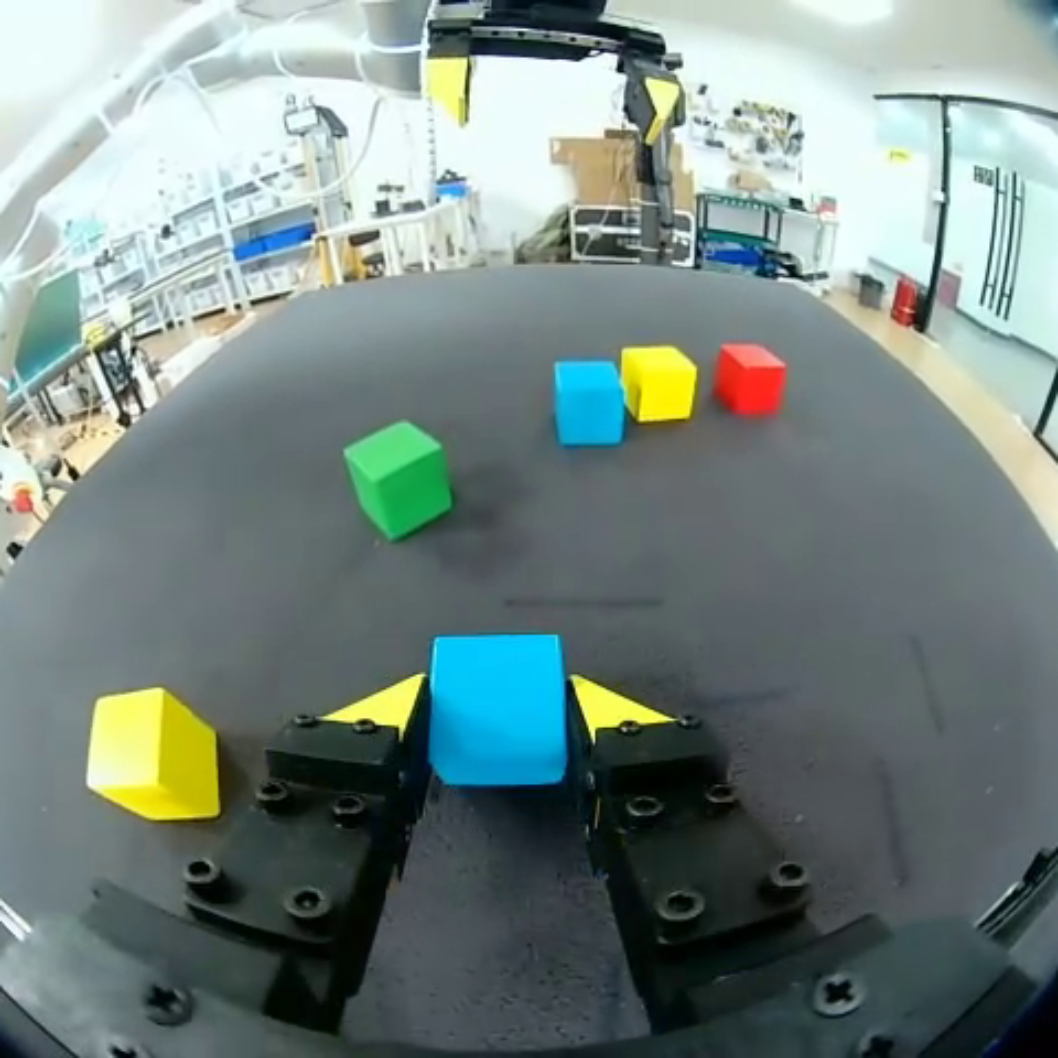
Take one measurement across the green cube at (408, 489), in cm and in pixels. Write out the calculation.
Physical span ≈ 4.1 cm
Edges: (379, 431), (425, 524)
Span in pixels = √((425 − 379)² + (524 − 431)²) = 104 px
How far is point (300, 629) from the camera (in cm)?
14.7
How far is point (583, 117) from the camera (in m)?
2.79
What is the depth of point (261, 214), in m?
3.25
